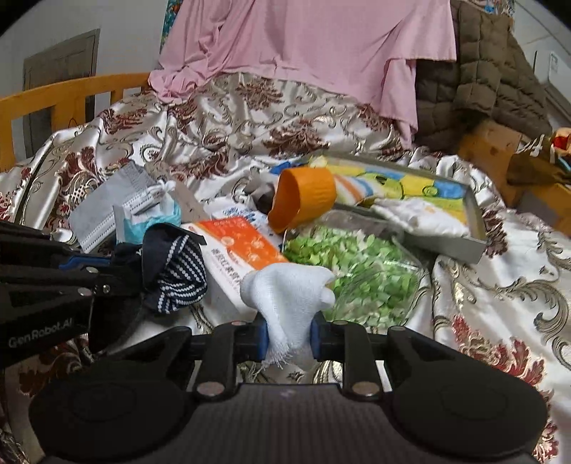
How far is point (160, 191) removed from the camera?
0.218m

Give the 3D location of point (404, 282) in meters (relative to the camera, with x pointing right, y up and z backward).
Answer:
(0.104, -0.031, -0.224)

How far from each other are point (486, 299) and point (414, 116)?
27.53 inches

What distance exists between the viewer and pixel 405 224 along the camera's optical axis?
0.279 meters

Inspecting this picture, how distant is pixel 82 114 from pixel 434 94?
109.4 cm

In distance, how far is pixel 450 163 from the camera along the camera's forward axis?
57.9 centimetres

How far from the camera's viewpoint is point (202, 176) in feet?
1.368

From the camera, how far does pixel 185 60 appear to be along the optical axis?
91.3 cm

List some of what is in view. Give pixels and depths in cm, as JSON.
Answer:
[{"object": "brown quilted jacket", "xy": [482, 71], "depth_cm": 48.5}, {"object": "metal tray", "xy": [475, 228], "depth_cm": 34.2}, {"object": "patterned satin bedspread", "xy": [500, 286], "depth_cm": 28.0}, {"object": "orange cup", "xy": [303, 200], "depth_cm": 23.7}, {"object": "white sock", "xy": [287, 289], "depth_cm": 12.3}, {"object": "orange-and-white box", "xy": [236, 246], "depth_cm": 24.0}]

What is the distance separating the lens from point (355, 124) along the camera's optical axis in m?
0.686

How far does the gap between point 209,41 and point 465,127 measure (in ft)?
3.601

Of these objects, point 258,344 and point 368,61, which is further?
point 368,61

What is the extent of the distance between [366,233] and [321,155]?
1.175 feet

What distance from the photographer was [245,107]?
2.170 ft

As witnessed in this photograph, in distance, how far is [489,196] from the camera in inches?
17.00

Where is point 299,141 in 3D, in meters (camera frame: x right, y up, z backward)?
(0.025, 0.263, -0.618)

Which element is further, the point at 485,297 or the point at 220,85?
the point at 220,85
